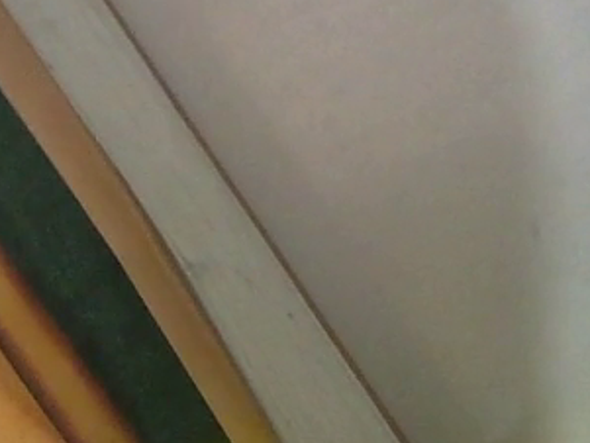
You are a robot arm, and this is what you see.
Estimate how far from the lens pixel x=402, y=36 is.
79 millimeters

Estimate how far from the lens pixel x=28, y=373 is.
93 millimeters

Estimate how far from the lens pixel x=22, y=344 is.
92 millimeters

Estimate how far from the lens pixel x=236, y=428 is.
83 millimeters

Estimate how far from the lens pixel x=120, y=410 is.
88 millimeters

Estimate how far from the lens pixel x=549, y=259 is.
80 millimeters

